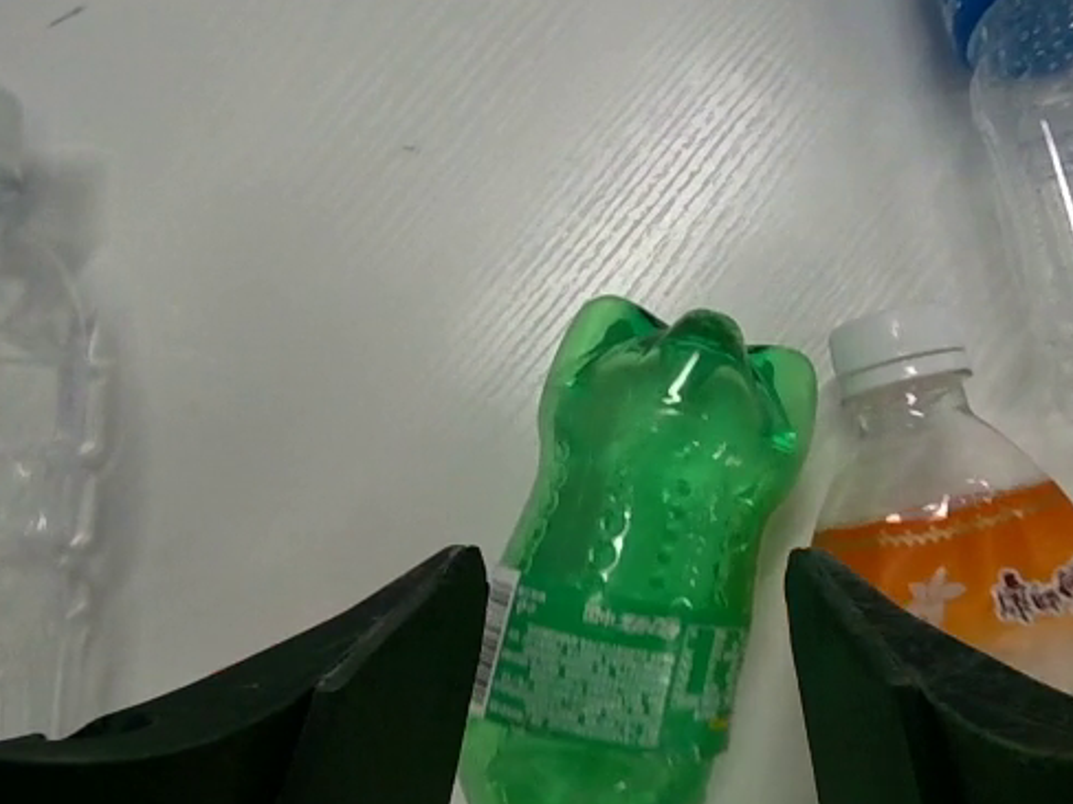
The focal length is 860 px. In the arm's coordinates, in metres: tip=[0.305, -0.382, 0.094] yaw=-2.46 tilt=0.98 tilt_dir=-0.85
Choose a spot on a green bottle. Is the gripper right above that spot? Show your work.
Green bottle: at (658, 449)
Spot straight below the gripper: (636, 564)
Offset right in the image ≈ 0.005 m
Offset up in the image ≈ 0.022 m
Image right, in the arm's axes = (cos(yaw), sin(yaw)) = (cos(-2.46), sin(-2.46)) = (-0.777, -0.630)
Image up, in the arm's axes = (-sin(yaw), cos(yaw)) = (0.630, -0.777)
Move = offset right · image right + offset up · image up = 0.005 · (-0.777, -0.630) + 0.022 · (0.630, -0.777) = (0.010, -0.020) m
Goal = tip + move = (0.305, -0.382) + (0.010, -0.020) = (0.315, -0.402) m
Length of the move = √(0.010² + (-0.020)²) = 0.022 m
Lined up (within 0.02 m)? 0.022 ≥ 0.02, so no
